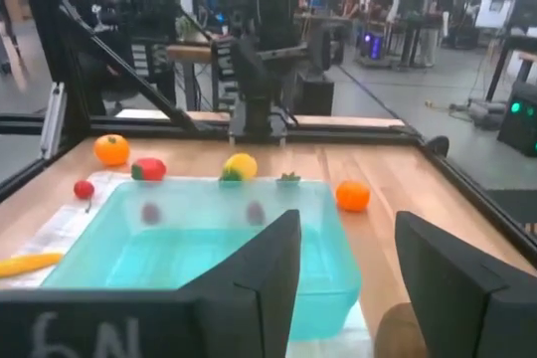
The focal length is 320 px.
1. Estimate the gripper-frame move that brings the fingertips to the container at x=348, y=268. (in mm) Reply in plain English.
23 millimeters right, 128 millimeters down and 153 millimeters forward from the fingertips.
